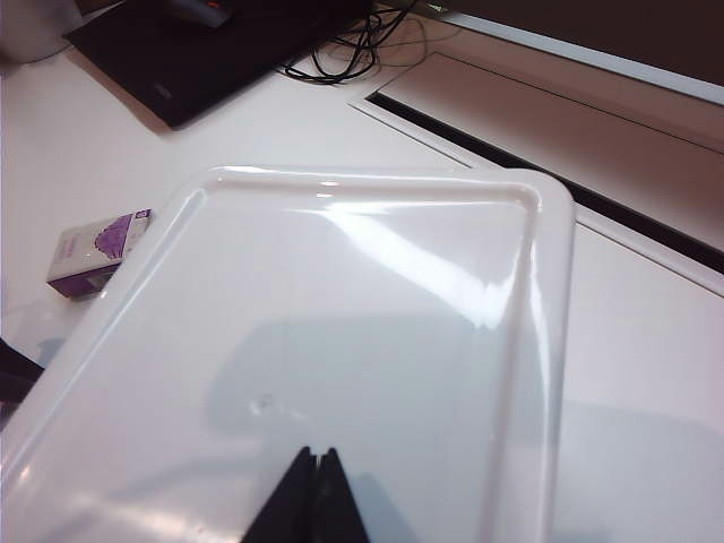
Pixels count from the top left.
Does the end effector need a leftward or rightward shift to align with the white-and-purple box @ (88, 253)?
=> Left.
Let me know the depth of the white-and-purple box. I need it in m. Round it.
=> 0.39 m.
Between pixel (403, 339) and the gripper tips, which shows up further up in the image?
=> Pixel (403, 339).
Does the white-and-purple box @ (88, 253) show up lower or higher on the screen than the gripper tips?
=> Higher.
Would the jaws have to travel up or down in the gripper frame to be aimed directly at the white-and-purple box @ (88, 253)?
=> Down.
